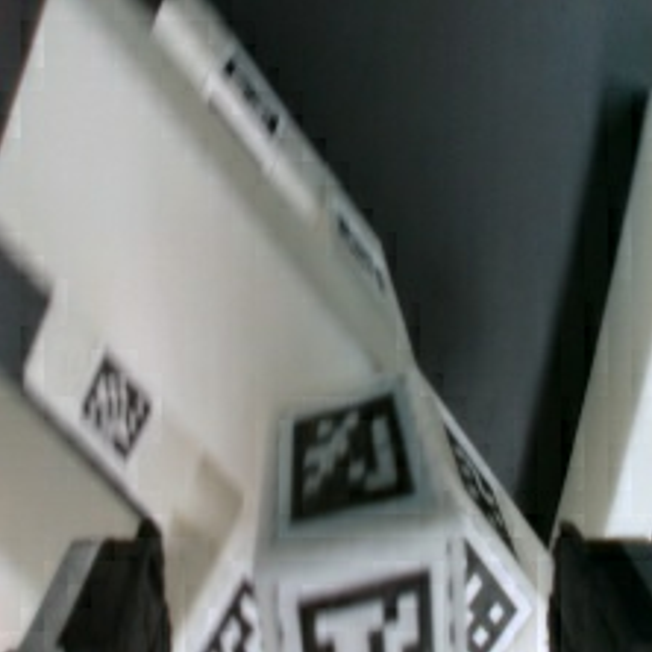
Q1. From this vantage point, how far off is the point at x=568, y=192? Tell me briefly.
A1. It's about 188 mm away.

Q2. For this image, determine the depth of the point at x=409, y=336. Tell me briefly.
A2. It's 199 mm away.

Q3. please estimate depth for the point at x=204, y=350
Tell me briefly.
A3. Roughly 99 mm.

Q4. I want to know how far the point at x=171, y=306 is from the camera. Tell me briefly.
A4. Looks like 97 mm.

